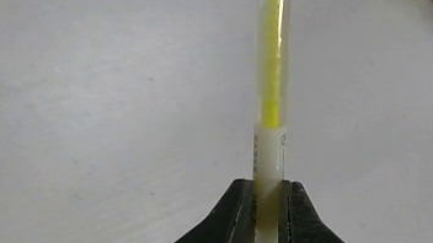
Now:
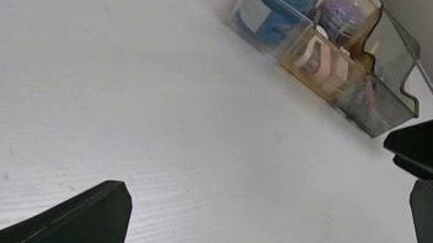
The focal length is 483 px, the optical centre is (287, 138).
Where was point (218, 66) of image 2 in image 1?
out of view
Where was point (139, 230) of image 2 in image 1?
hidden
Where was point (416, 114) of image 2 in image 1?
out of view
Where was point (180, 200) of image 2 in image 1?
hidden
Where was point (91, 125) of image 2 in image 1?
[162, 103]
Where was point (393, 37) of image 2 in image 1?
out of view
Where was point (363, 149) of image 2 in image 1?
out of view
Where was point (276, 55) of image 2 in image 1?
out of view
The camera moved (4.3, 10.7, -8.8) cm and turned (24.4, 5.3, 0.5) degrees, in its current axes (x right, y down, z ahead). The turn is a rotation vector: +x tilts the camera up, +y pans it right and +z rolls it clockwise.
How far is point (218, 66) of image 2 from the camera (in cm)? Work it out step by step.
Same point in image 1: out of view, so can't triangulate
Depth by eye: about 46.7 cm
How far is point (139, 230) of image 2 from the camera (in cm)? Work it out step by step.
Same point in image 1: hidden, so can't triangulate
Depth by eye: about 33.1 cm
